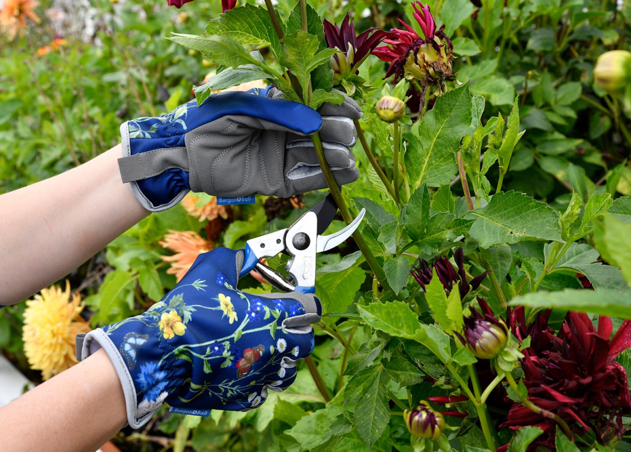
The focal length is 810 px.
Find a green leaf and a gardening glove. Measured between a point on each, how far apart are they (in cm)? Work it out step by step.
Green leaf: at (438, 140), depth: about 65.8 cm
Gardening glove: at (236, 147), depth: about 76.0 cm
Difference across the image: about 17.4 cm
Depth difference = 76.0 - 65.8 = 10.2 cm
Distance = sqrt(difference across the image^2 + depth difference^2) = sqrt(17.4^2 + 10.2^2) = 20.2 cm
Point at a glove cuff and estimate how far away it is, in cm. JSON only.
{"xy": [141, 176], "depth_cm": 75.5}
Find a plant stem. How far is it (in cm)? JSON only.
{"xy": [347, 214], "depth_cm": 68.5}
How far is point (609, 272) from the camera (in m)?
0.64
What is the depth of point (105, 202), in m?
0.78
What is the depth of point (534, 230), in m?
0.61
